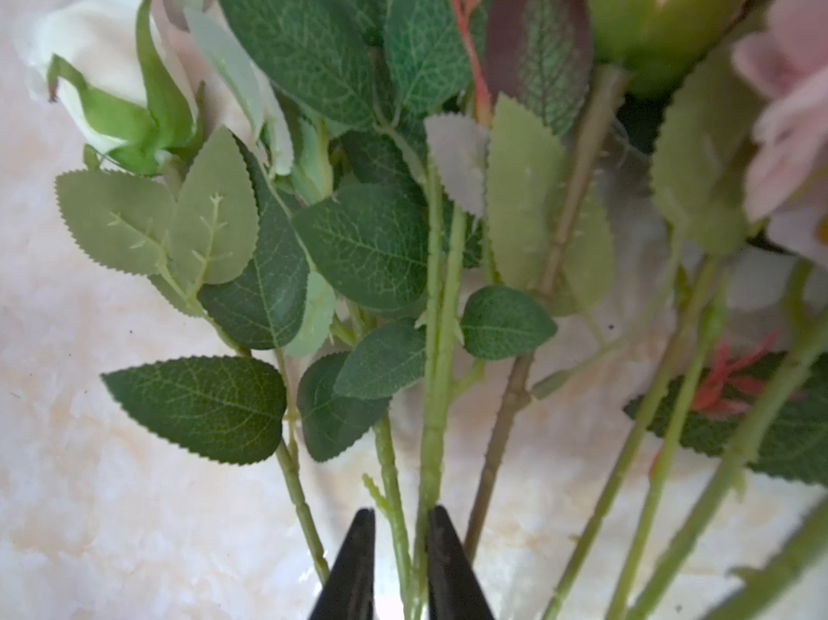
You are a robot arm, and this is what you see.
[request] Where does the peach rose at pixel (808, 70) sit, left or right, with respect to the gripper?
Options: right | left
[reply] right
